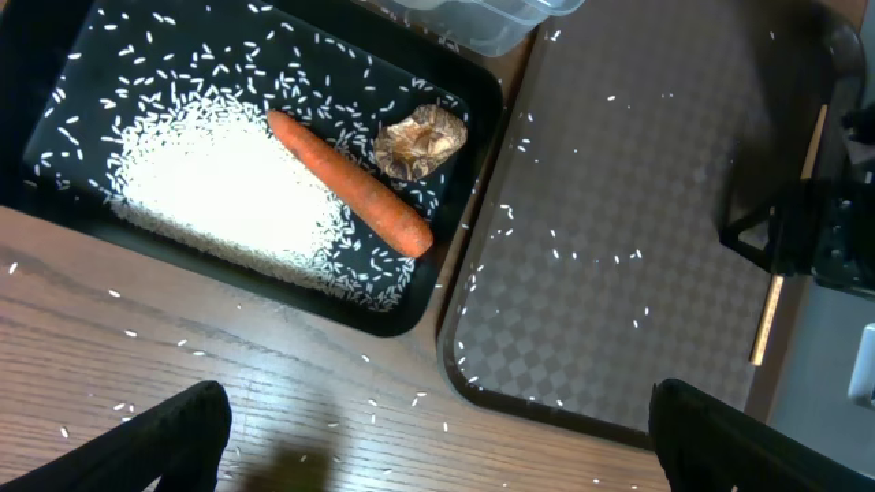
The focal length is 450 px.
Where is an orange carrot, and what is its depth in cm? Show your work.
Position in the image: (387, 213)
Endpoints: (279, 112), (425, 250)
Apparent size = √((425 - 279)² + (250 - 112)²) = 201 px
Physical size ≈ 13.0 cm
Distance = focal length · physical size / apparent size = 450 · 13.0 / 201 = 29.1 cm
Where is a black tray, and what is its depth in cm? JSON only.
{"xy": [41, 36], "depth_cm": 25.5}
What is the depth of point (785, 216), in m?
0.302
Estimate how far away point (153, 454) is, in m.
0.071
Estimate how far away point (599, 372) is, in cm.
35.1
